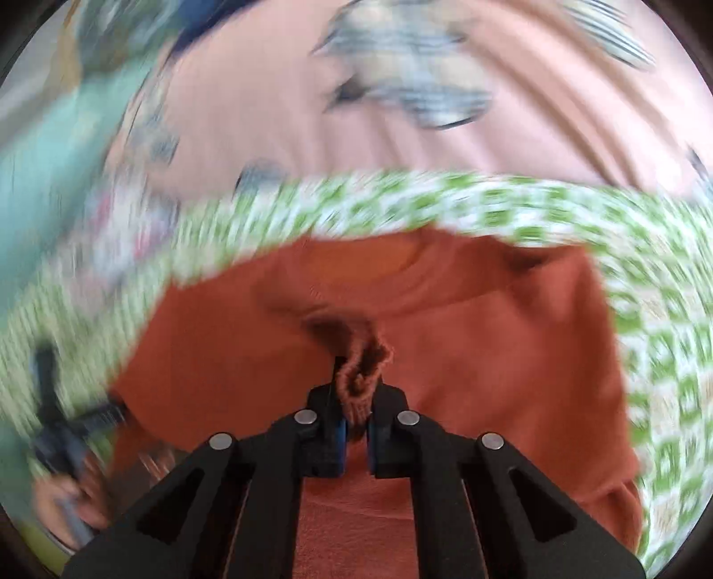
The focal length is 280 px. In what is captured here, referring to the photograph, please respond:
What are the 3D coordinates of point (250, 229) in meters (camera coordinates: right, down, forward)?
(-0.162, -0.099, 0.398)

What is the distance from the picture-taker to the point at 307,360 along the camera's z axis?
216 millimetres

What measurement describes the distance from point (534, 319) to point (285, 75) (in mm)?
388

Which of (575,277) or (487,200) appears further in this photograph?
(487,200)

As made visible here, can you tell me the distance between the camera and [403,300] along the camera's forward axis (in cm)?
24.2

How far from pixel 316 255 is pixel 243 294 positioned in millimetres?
93

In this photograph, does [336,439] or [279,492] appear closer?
[279,492]

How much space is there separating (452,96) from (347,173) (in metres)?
0.178

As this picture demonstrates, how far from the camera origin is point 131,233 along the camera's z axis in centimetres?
44.8

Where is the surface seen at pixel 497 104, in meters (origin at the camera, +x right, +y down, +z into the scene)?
(0.166, -0.218, 0.229)

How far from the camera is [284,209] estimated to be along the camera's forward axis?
38.3 cm

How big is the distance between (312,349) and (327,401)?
0.142 m

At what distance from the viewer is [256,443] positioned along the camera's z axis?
6.7cm

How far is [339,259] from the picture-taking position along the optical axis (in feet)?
0.981

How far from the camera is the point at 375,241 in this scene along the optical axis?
0.308 meters

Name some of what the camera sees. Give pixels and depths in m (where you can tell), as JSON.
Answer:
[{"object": "printed cloth", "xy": [446, 201], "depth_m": 0.292}, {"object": "sweater", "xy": [361, 374]}]

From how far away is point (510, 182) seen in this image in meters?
0.267

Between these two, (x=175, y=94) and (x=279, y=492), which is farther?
(x=175, y=94)
